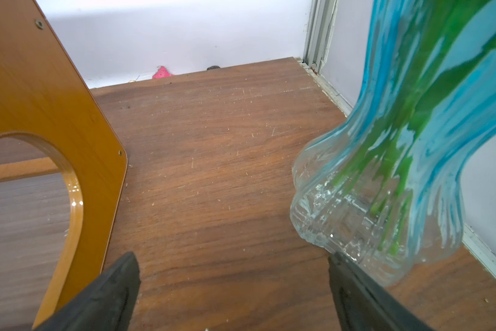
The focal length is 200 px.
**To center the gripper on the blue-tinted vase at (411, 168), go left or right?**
Looks like right.

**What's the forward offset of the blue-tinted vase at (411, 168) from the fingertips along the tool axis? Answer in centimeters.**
Around 3.7 centimeters forward.

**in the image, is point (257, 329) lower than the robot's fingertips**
Yes.

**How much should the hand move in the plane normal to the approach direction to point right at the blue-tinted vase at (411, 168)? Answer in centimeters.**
The gripper should go 10.2 centimeters right and 2.7 centimeters up.

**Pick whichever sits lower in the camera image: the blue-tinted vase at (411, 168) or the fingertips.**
In the camera image, the fingertips appear lower than the blue-tinted vase at (411, 168).

